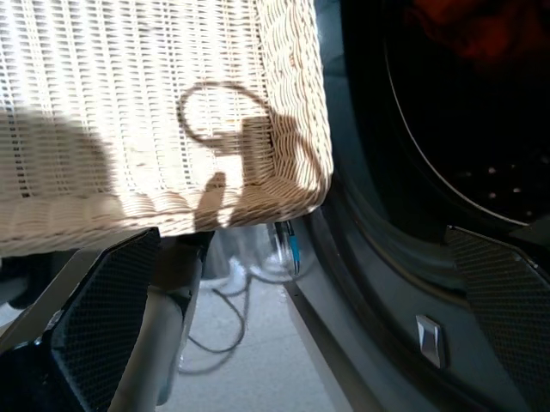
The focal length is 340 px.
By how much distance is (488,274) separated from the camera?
0.279ft

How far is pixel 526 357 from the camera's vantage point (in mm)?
75

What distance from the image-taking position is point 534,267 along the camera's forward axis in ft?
0.24

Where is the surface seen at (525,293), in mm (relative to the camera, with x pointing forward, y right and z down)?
(73, 55, 20)

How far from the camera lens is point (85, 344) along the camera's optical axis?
0.216 ft

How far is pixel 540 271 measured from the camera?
0.234 ft

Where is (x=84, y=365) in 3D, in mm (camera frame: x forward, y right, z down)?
(66, -37, 32)

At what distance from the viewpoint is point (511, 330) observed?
77 millimetres

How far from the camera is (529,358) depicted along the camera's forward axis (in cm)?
7.4

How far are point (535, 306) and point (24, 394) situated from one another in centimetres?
10.1

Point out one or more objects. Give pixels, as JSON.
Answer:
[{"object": "basket", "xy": [236, 193]}, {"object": "dark drum", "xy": [447, 130]}, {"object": "coral-red garment", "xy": [485, 26]}]

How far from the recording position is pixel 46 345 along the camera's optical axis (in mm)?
56
